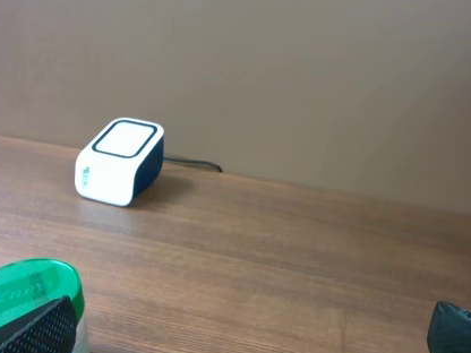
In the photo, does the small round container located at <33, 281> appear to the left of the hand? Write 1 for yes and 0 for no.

1

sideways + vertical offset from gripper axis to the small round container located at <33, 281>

left by 5.6in, down by 3.4in

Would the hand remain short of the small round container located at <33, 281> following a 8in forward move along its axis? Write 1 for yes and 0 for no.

0

